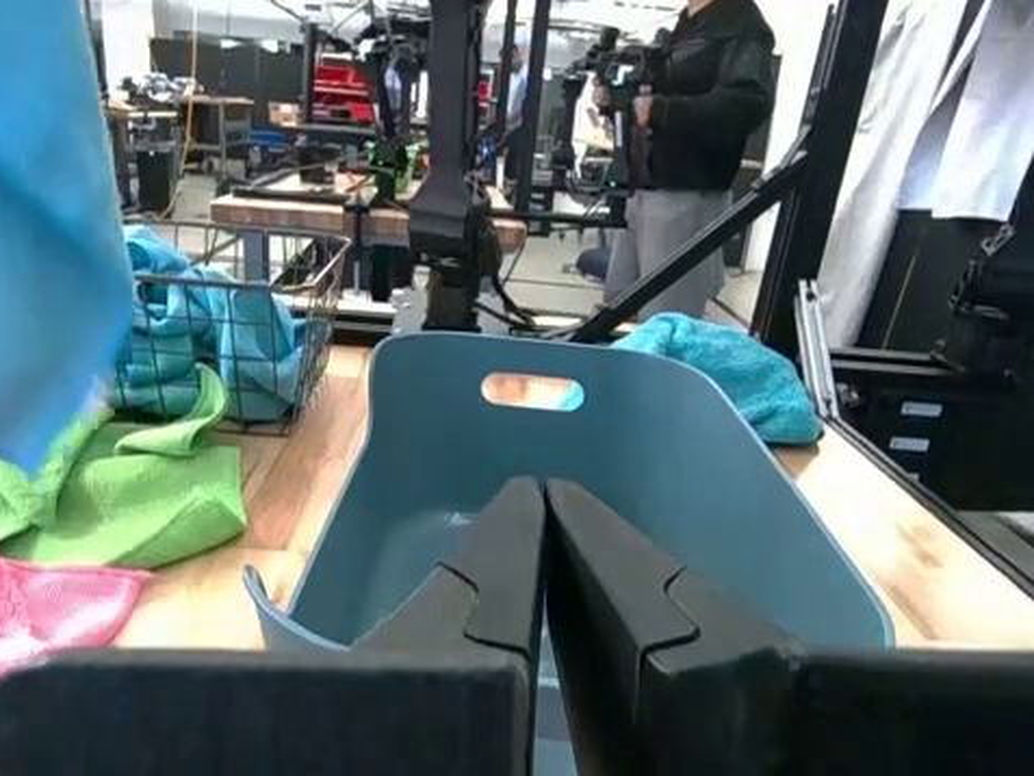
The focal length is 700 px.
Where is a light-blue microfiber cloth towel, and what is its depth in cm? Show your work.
Position in the image: (746, 367)
Endpoints: (648, 320), (821, 427)
Span in pixels = √((821 - 648)² + (427 - 320)²) = 203 px
Actual span ≈ 17.7 cm
Depth = focal length × actual span / span in pixels = 700 × 17.7 / 203 = 61.0 cm
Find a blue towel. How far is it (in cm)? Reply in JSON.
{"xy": [226, 324], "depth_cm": 51.8}
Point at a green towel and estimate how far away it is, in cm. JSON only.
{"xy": [128, 503], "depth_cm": 42.0}
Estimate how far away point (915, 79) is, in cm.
318.7
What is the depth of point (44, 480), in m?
0.414
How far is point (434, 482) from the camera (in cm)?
44.2
